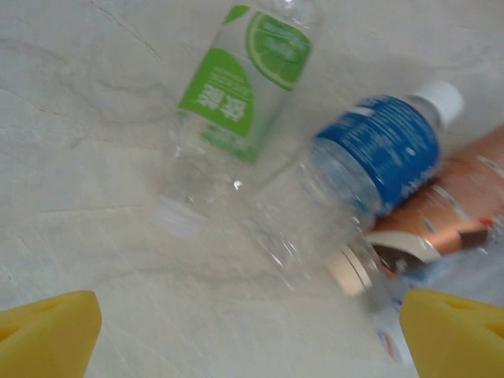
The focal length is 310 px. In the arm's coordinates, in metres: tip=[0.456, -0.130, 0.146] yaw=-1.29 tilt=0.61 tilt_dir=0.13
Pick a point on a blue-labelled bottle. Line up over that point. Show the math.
Blue-labelled bottle: pixel (374, 153)
Where the gripper would land: (230, 267)
Error right in the picture ≈ 0.073 m
Error up in the picture ≈ 0.063 m
Picture right, in the arm's axes = (cos(yaw), sin(yaw)) = (cos(-1.29), sin(-1.29)) = (0.277, -0.961)
Picture up, in the arm's axes = (-sin(yaw), cos(yaw)) = (0.961, 0.277)
Move = error right · picture right + error up · picture up = 0.073 · (0.277, -0.961) + 0.063 · (0.961, 0.277) = (0.081, -0.053) m
Goal = tip + move = (0.456, -0.130) + (0.081, -0.053) = (0.537, -0.183) m
Length of the move = √(0.081² + (-0.053)²) = 0.097 m
Lined up before the move (within 0.02 m)? 0.097 ≥ 0.02, so no
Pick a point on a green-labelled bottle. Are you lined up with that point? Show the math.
Green-labelled bottle: pixel (241, 90)
Where the gripper would land: (230, 267)
Error right in the picture ≈ 0.004 m
Error up in the picture ≈ 0.099 m
Picture right, in the arm's axes = (cos(yaw), sin(yaw)) = (cos(-1.29), sin(-1.29)) = (0.277, -0.961)
Picture up, in the arm's axes = (-sin(yaw), cos(yaw)) = (0.961, 0.277)
Move = error right · picture right + error up · picture up = 0.004 · (0.277, -0.961) + 0.099 · (0.961, 0.277) = (0.096, 0.024) m
Goal = tip + move = (0.456, -0.130) + (0.096, 0.024) = (0.552, -0.106) m
Length of the move = √(0.096² + 0.024²) = 0.099 m
Lined up (within 0.02 m)? 0.099 ≥ 0.02, so no
